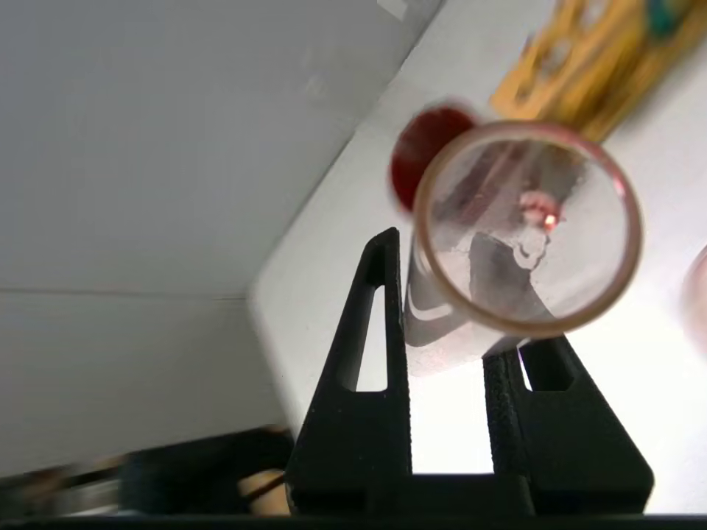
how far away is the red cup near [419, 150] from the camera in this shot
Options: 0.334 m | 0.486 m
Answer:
0.334 m
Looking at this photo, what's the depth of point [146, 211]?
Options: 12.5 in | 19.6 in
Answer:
19.6 in
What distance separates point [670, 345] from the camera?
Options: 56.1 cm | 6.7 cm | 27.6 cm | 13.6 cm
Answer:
27.6 cm
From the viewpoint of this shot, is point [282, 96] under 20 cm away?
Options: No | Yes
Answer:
No
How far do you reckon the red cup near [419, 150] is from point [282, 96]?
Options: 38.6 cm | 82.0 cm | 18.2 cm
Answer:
18.2 cm
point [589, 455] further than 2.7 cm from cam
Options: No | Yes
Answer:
Yes
